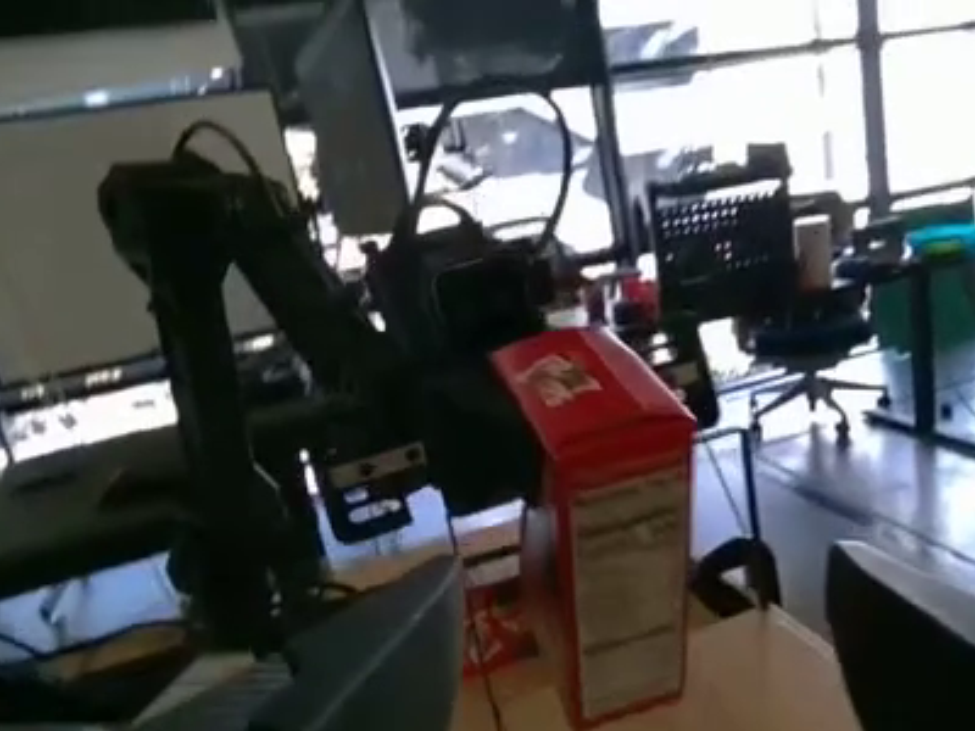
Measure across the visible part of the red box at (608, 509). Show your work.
True size ≈ 12.9 cm
Endpoints: (586, 329), (634, 709)
Apparent size = √((634 − 586)² + (709 − 329)²) = 383 px
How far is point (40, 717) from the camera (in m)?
0.62
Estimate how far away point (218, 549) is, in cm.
62.2
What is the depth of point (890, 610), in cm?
8.6
